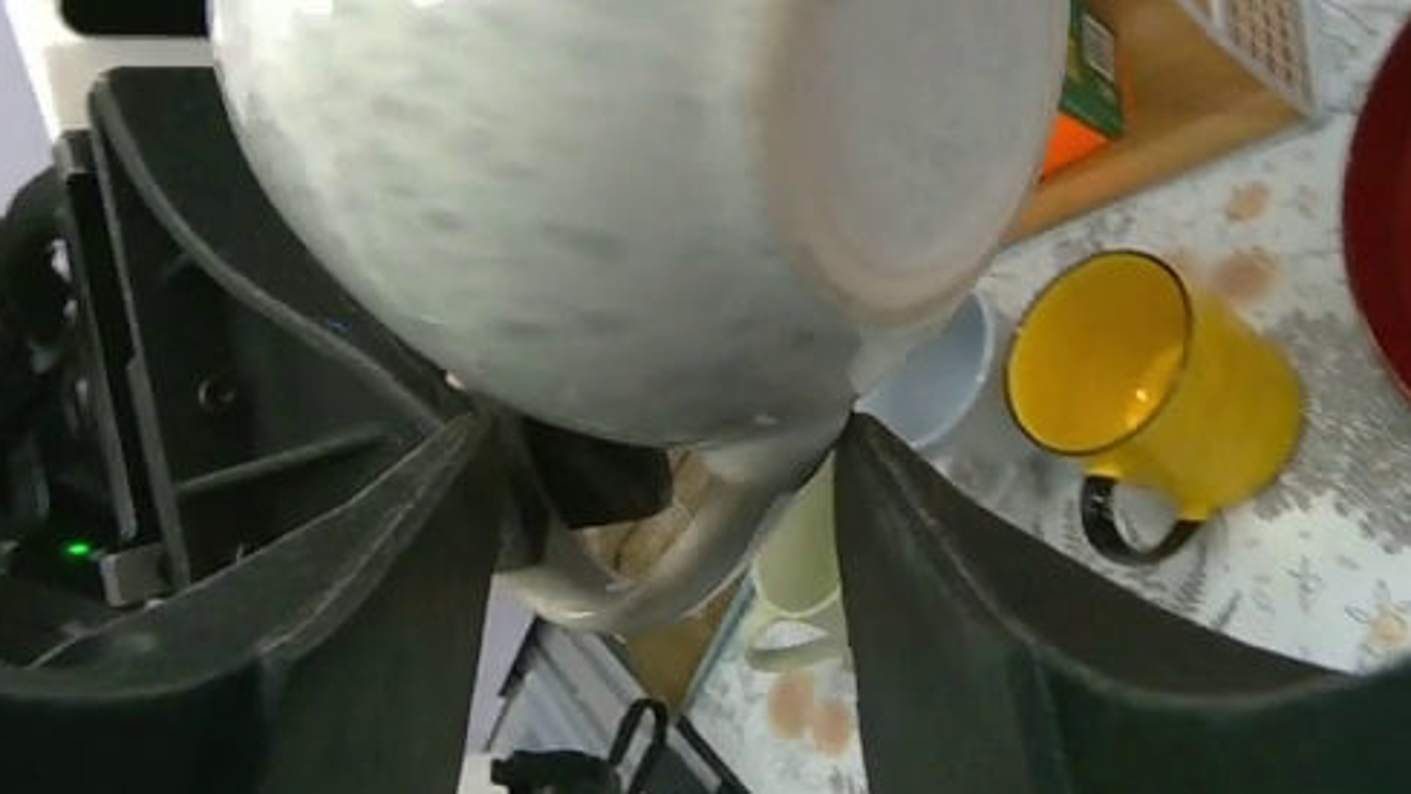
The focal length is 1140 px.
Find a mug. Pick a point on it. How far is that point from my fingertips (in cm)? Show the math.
Where the fingertips would meet: pixel (665, 436), depth ≈ 14.9 cm
Mug: pixel (1141, 379), depth ≈ 51.2 cm
Forward = object depth − fingertip depth = 51.2 − 14.9 = 36.3 cm
Right of the fingertips ≈ 21.2 cm
Down from the fingertips ≈ 2.2 cm
Total distance = √(forward² + right² + down²) = √(36.3² + 21.2² + 2.2²) = 42.1 cm
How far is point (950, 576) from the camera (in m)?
0.089
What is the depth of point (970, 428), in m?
0.491
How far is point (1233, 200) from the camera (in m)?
0.530
